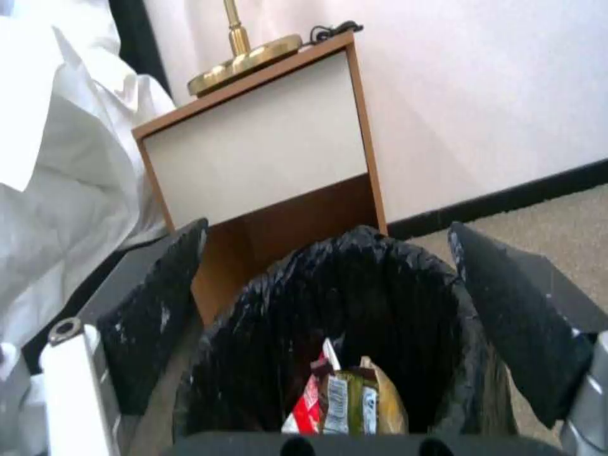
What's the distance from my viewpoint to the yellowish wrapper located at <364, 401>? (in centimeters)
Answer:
27.5 centimeters
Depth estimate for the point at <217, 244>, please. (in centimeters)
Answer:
69.8 centimeters
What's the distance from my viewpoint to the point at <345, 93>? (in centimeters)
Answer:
46.1 centimeters
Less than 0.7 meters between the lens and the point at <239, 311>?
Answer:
Yes
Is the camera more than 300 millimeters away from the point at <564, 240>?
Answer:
Yes
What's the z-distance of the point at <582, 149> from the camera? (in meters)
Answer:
0.735 meters
